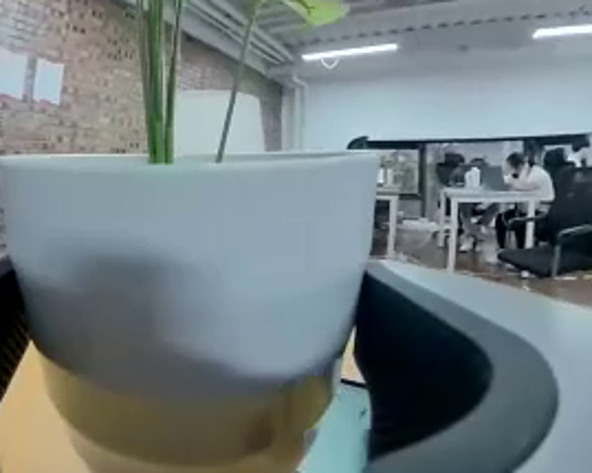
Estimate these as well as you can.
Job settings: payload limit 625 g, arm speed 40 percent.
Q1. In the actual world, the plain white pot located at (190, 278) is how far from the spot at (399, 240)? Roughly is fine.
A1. 15 feet

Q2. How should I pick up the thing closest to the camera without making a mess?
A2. Hold it firmly by its sides and keep it upright so that nothing spills and the stems aren't bent.

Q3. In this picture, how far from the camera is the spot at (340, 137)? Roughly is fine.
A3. 16 feet

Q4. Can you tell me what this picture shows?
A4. A close-up of a potted plant in front of an office space with a brick wall, white desks, black chairs and people working in the background.

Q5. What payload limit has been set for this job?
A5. The payload limit is set to 625 g.

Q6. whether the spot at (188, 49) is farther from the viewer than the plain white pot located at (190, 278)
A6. yes

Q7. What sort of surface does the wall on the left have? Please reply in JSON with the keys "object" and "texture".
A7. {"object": "left wall", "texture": "brick"}

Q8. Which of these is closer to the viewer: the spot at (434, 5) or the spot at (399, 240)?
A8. the spot at (434, 5)

